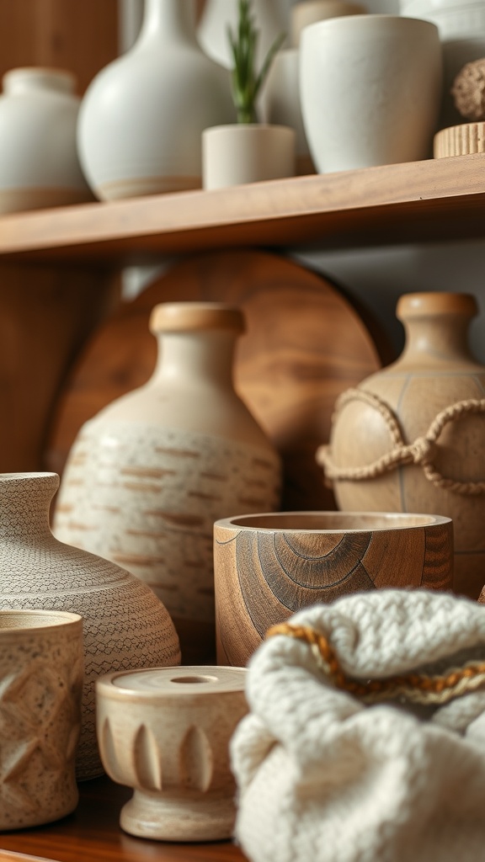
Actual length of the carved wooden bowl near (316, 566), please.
Approx. 15.6 centimeters

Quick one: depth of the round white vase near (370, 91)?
Approx. 115.2 centimeters

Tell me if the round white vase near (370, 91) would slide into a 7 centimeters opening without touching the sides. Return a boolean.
False

